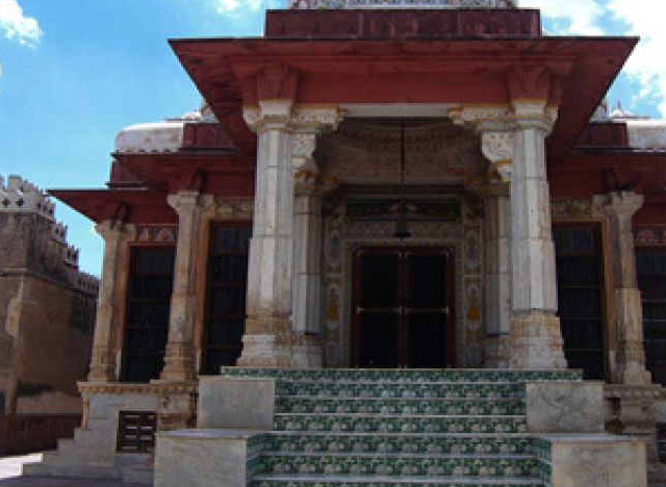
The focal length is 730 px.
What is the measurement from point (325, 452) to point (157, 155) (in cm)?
743

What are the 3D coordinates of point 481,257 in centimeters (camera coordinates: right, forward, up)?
(250, 1215, -24)

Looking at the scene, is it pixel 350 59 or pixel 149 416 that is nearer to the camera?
pixel 350 59

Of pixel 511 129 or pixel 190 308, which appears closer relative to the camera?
pixel 511 129

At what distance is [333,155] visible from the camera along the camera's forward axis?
40.4ft

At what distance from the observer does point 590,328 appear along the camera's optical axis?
12.2 metres

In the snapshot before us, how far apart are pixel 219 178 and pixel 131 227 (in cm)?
218

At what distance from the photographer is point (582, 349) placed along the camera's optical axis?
1211 centimetres

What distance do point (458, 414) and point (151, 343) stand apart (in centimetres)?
780

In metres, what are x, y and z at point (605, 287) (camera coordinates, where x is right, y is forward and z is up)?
(4.60, 12.06, -0.75)

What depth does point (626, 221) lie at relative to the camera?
39.6 ft

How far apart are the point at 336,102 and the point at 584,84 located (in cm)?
332

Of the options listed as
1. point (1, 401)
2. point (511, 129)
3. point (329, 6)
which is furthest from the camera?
point (1, 401)

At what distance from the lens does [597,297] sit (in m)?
12.2

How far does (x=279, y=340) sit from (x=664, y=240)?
8.05 meters

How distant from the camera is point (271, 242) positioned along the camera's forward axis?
28.4ft

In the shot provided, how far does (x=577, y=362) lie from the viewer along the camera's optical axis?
12.1 metres

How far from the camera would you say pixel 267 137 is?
900cm

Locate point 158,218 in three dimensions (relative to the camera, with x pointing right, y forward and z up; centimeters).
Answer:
(-328, 1404, 49)

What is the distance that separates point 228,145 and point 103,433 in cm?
529

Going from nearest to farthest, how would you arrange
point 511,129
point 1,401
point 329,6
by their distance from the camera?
point 511,129 → point 329,6 → point 1,401

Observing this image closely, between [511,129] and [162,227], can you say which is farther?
[162,227]

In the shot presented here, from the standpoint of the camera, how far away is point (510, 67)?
8723 mm
